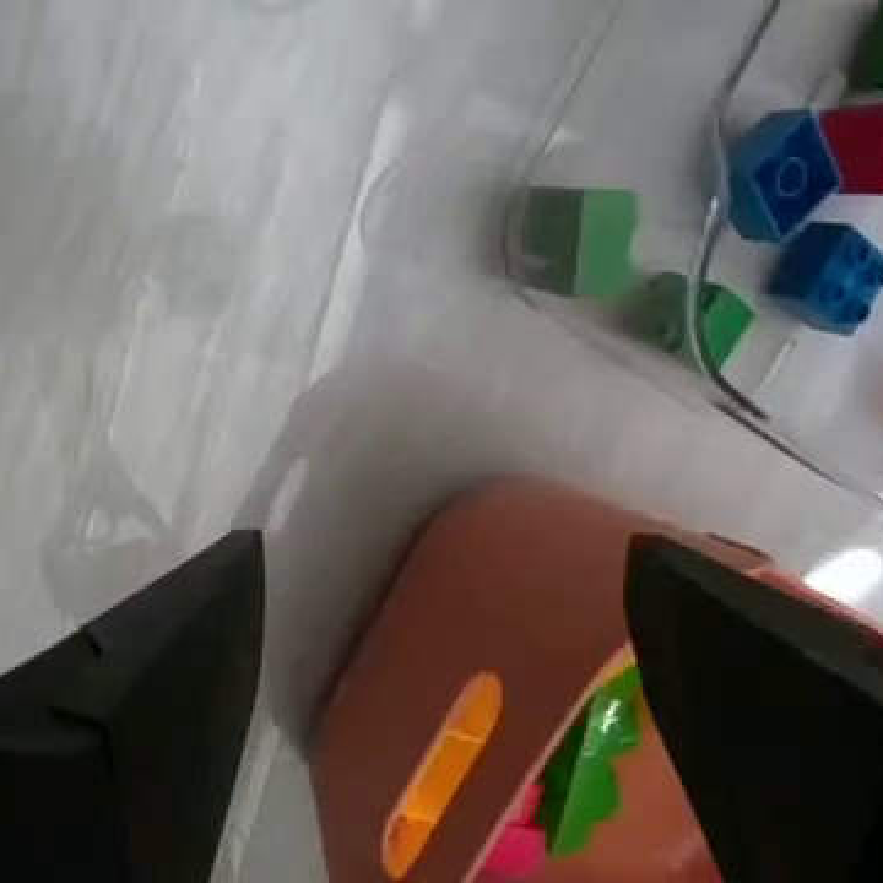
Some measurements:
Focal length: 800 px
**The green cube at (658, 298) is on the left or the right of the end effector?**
right

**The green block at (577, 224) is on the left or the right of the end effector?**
right

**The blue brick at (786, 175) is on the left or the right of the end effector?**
right

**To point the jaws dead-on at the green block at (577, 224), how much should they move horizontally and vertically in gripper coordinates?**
5.3 cm right, 3.3 cm up

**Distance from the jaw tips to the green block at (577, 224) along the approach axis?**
15.7 cm

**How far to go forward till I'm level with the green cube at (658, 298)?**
20.3 cm

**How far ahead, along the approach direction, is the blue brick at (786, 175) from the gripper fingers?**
19.9 cm

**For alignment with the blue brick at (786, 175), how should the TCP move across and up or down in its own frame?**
13.6 cm right, 4.7 cm up

